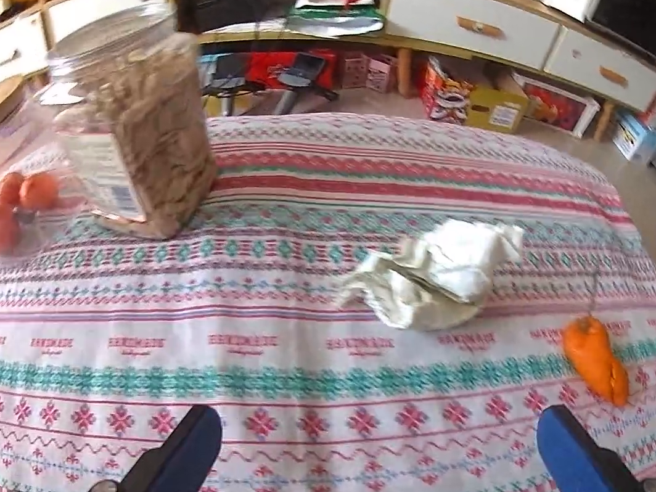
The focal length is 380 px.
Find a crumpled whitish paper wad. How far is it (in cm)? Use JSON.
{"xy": [436, 274], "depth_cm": 21.0}
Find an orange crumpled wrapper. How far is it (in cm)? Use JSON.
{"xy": [597, 362], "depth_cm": 22.8}
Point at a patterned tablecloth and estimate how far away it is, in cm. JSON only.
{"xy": [284, 383], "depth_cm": 20.3}
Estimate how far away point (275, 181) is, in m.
0.278
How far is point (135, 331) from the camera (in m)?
0.199
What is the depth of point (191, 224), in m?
0.247
